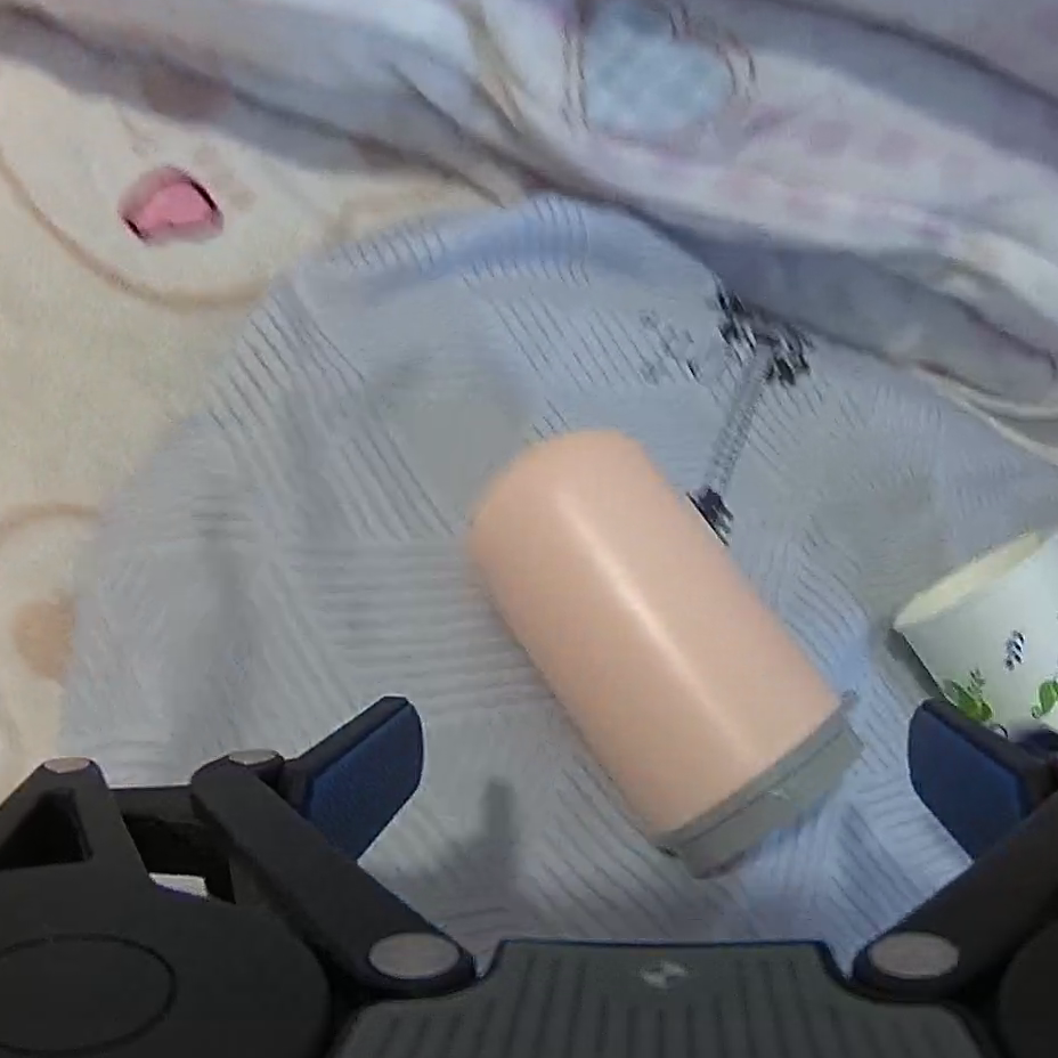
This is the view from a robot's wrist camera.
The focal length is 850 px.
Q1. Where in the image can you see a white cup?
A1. (1020, 648)

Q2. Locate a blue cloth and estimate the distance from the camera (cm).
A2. (285, 535), 22.8 centimetres

